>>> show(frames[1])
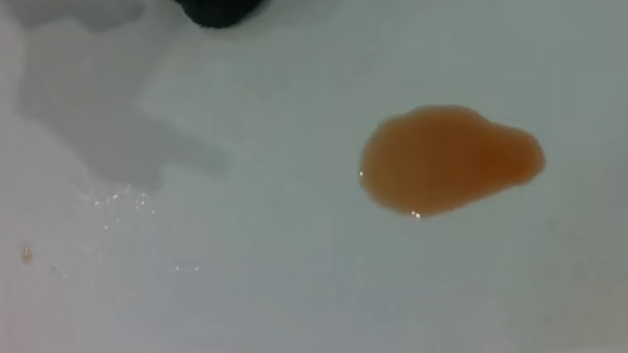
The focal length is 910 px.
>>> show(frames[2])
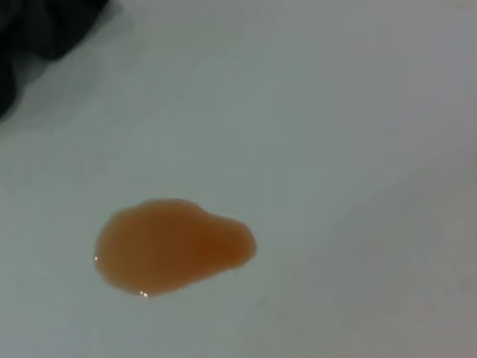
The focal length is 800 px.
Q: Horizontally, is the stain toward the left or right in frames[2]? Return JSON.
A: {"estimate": "left"}
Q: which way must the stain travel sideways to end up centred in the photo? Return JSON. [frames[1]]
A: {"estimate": "left"}
